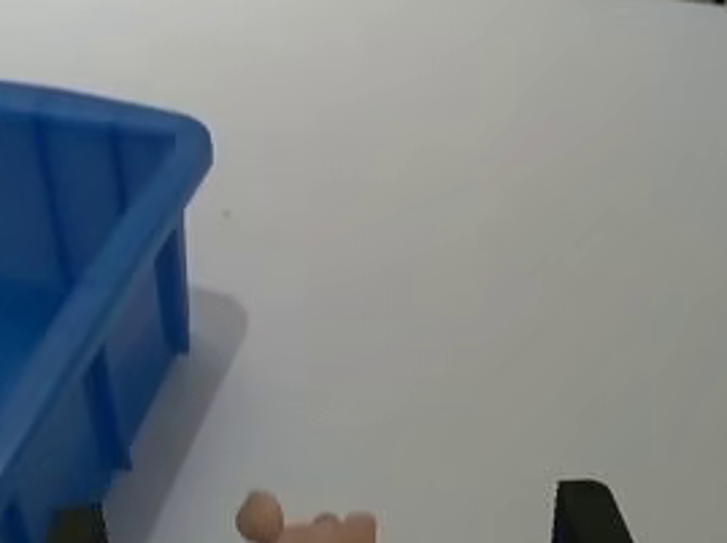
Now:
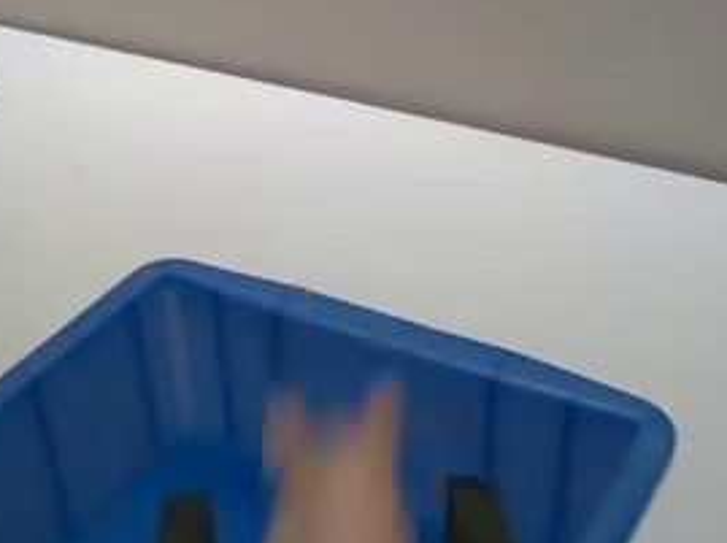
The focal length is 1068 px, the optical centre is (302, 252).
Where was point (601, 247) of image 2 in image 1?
[190, 10]
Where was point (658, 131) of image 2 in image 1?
out of view
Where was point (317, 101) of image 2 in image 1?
out of view
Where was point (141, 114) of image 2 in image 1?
out of view
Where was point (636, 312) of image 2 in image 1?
[222, 65]
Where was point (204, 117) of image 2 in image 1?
out of view
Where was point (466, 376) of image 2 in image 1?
[13, 117]
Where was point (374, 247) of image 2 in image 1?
out of view
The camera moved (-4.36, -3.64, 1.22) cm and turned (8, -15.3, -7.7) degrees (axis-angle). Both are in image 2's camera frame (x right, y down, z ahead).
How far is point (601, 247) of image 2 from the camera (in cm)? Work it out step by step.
Same point in image 1: (190, 10)
Lens distortion: small
With the camera's turn undone = (190, 10) rotated by (-8, 15.3, 7.7) degrees = (499, 168)
Parallax in x = 499 - 601 = -102 px
Pixels from centre = 499 - 302 = 197 px
Depth = (focal length · move right - pixels from centre · move ahead) / parallax = (1068 · (-4.36) - 197 · 1.22) / (-102) = (-4656.48 - 240.34) / (-102) = -4896.82 / (-102) = 48.0 cm
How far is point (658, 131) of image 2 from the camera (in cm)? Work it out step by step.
Same point in image 1: out of view, so can't triangulate
Depth by eye ≈ 53.7 cm
